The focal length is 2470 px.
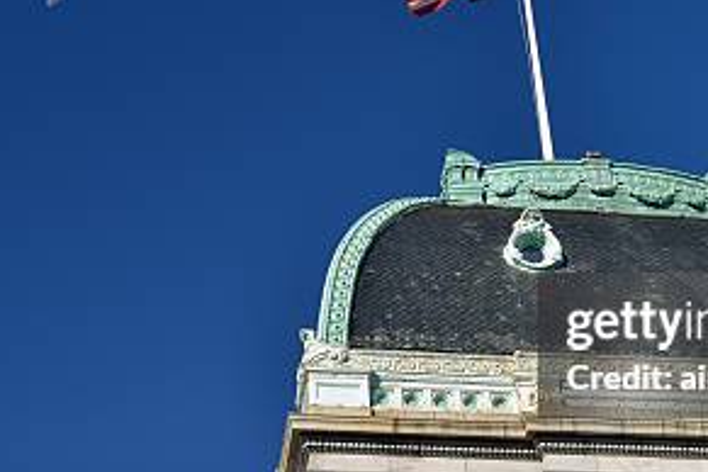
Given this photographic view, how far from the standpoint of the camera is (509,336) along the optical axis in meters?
48.9

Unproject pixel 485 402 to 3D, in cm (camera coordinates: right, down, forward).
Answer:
(249, 315, 4673)

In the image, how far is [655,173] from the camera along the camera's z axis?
2208 inches

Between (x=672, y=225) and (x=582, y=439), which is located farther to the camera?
(x=672, y=225)

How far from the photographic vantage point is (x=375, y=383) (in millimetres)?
46826

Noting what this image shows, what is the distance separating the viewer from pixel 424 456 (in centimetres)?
4559

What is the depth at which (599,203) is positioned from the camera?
54680mm

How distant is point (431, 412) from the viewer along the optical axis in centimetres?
4619

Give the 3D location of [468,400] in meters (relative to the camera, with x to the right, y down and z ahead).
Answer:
(2.17, 3.11, 46.74)

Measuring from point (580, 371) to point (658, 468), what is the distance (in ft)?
8.61

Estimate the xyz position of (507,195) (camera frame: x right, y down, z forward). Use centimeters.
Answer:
(339, -89, 5453)

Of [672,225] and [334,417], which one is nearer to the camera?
[334,417]

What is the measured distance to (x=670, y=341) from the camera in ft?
159

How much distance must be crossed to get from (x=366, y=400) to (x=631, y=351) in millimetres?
5528

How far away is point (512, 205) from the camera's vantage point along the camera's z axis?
54.0m

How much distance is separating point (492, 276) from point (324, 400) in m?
6.02

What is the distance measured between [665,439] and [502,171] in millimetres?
11118

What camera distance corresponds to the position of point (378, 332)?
48.4 meters

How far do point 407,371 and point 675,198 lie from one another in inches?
432

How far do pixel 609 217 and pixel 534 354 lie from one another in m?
6.84
